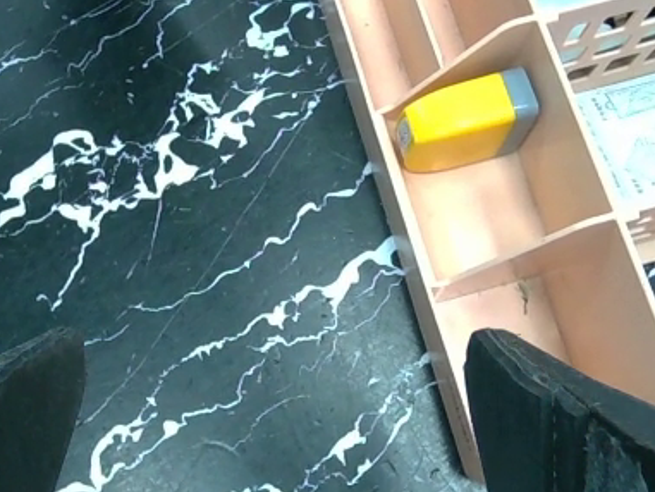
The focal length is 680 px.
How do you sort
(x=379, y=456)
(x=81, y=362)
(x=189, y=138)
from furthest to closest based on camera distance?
(x=189, y=138) → (x=379, y=456) → (x=81, y=362)

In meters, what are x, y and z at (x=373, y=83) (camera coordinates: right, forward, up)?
(0.022, 0.333, 0.079)

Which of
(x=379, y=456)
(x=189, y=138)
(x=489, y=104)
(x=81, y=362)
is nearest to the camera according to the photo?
(x=81, y=362)

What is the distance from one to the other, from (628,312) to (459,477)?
0.106 meters

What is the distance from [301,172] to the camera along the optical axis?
0.331m

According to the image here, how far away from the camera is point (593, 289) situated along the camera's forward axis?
26.4cm

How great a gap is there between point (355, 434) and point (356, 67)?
162mm

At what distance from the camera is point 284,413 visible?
301mm

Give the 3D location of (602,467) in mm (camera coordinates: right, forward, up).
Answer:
(35, 86, -28)

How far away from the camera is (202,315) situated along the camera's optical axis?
0.313 meters

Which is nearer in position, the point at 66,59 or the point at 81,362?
the point at 81,362

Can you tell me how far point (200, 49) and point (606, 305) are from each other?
230 millimetres

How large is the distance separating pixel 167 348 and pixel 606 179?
7.78 inches

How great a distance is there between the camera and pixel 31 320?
1.024ft

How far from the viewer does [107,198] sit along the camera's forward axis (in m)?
0.328

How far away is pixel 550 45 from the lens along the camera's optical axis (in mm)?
250

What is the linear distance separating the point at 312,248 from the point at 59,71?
0.528 feet

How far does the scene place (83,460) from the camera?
0.296 meters

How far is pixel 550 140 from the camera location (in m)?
0.267

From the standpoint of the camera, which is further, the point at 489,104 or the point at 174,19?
the point at 174,19

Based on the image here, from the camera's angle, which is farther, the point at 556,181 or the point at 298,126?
the point at 298,126

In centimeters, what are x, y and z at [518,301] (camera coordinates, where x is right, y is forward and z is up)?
(8.7, 31.2, -2.6)

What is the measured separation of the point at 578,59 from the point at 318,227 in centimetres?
13.8
